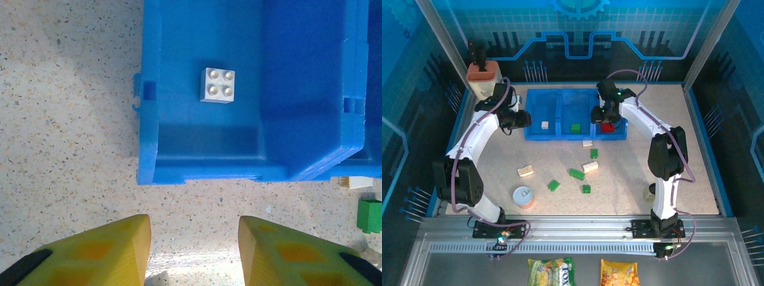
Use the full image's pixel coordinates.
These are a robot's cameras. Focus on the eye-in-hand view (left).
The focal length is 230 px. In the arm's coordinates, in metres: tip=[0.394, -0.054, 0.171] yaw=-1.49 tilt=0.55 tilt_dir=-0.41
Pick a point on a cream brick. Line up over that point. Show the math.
Cream brick: at (218, 85)
Going straight down, the gripper lands at: (160, 184)
Offset right in the picture ≈ 0.063 m
Offset up in the picture ≈ 0.093 m
Picture right, in the arm's axes = (cos(yaw), sin(yaw)) = (cos(-1.49), sin(-1.49)) = (0.081, -0.997)
Picture up, in the arm's axes = (-sin(yaw), cos(yaw)) = (0.997, 0.081)
Move = offset right × picture right + offset up × picture up = 0.063 × (0.081, -0.997) + 0.093 × (0.997, 0.081) = (0.098, -0.055) m
Goal = tip + move = (0.394, -0.054) + (0.098, -0.055) = (0.492, -0.109) m
Length of the move = √(0.098² + (-0.055)²) = 0.112 m
Already lined up (within 0.02 m)? 0.112 ≥ 0.02, so no
